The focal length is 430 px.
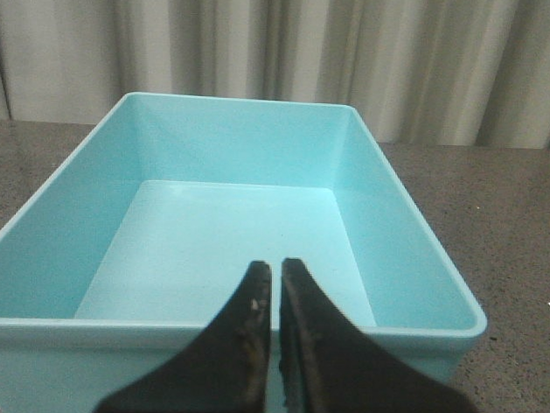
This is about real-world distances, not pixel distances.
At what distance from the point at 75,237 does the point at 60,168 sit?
51mm

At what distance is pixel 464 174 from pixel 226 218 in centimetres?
34.8

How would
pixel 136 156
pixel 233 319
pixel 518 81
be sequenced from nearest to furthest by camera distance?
pixel 233 319
pixel 136 156
pixel 518 81

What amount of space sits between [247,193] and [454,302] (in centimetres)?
29.3

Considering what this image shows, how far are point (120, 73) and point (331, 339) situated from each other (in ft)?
2.027

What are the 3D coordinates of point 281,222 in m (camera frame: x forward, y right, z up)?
(0.437, 0.007, -0.016)

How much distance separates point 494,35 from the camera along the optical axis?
594mm

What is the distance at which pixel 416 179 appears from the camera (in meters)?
0.562

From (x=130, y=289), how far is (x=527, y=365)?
297mm

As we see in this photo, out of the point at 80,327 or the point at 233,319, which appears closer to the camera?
the point at 233,319

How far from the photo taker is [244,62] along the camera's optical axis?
60.1 cm

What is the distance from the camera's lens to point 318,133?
46.8cm

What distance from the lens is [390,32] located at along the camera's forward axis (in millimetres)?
595

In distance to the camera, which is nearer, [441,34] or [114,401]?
[114,401]

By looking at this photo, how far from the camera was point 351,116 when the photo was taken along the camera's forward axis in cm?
45.1

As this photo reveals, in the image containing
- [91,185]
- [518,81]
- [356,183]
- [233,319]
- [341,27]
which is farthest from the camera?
[518,81]

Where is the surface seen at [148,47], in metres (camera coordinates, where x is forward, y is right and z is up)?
(0.584, -0.173, 0.217)

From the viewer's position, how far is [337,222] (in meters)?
0.448

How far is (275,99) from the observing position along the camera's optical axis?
66.0 centimetres

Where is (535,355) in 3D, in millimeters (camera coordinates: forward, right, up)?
(324, 191, -109)

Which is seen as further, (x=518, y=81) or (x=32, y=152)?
(x=518, y=81)

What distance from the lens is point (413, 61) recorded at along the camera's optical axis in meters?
0.614

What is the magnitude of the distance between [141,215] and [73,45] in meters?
0.292
